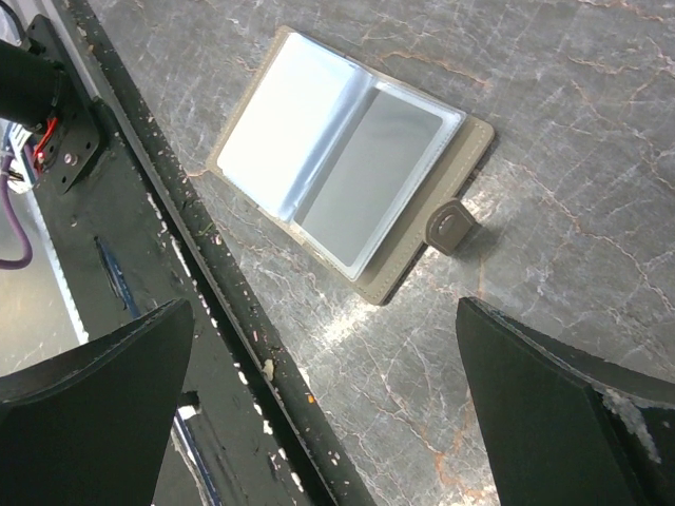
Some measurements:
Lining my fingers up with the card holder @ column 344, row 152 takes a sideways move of 1.0 centimetres right.
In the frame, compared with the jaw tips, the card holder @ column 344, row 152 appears higher.
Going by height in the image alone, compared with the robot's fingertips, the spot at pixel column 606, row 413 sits lower.
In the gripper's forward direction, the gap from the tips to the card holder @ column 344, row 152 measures 11.7 centimetres.
